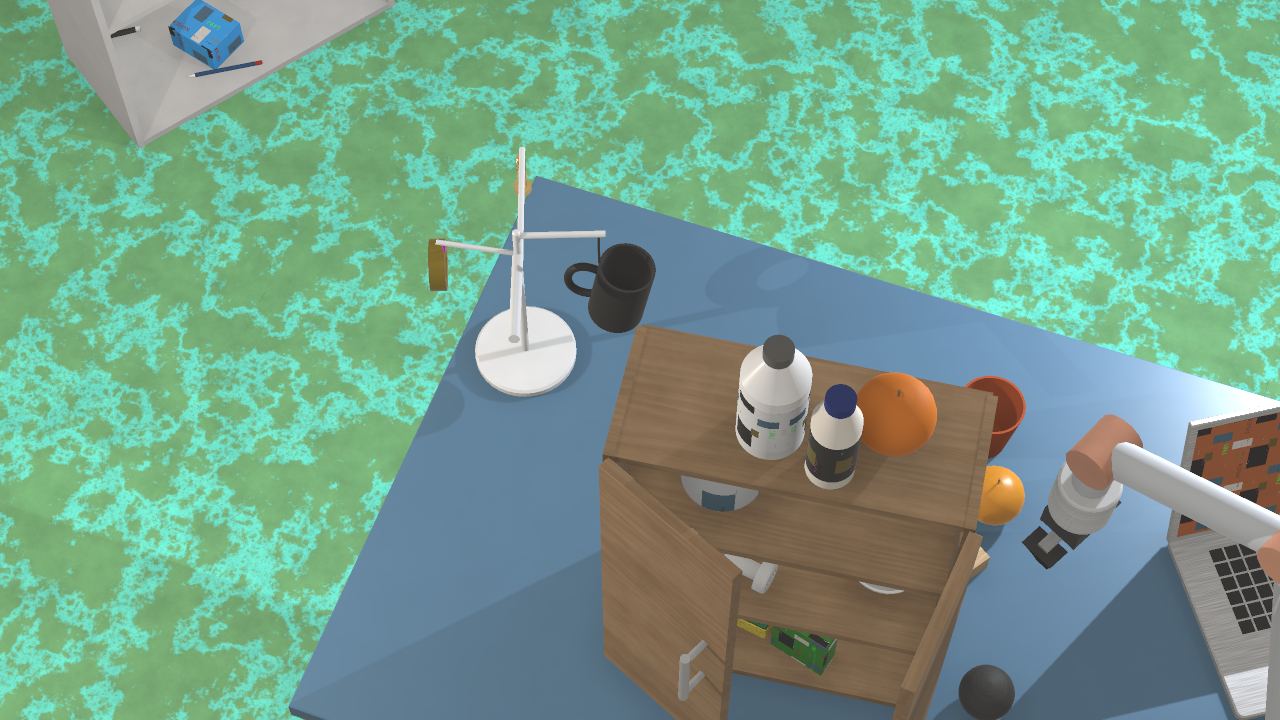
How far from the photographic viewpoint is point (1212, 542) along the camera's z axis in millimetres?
2689

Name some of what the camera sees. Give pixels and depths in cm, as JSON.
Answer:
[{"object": "ball", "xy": [986, 692], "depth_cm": 254.0}, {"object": "bottle", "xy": [773, 399], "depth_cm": 210.8}]

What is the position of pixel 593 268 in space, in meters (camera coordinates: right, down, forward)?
(-0.055, -0.109, 2.655)

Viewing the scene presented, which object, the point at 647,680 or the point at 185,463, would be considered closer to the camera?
the point at 647,680

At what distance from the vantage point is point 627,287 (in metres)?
2.742

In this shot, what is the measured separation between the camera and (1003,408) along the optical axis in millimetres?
2749

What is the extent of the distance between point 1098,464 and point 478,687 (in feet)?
2.591

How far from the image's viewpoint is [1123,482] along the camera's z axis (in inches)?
88.89

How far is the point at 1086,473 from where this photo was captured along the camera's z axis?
228.1 centimetres

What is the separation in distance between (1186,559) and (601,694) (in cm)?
71.9

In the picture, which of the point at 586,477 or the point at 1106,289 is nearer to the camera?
the point at 586,477

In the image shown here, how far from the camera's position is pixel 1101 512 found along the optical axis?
7.675 feet

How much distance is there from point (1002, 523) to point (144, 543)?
1.413 m

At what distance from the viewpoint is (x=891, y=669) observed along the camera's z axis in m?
2.608

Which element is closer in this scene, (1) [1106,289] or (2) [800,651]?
(2) [800,651]

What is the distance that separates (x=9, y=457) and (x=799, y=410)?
5.856ft

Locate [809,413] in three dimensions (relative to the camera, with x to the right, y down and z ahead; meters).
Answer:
(0.169, 0.053, 2.233)

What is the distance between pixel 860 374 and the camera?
2256 mm
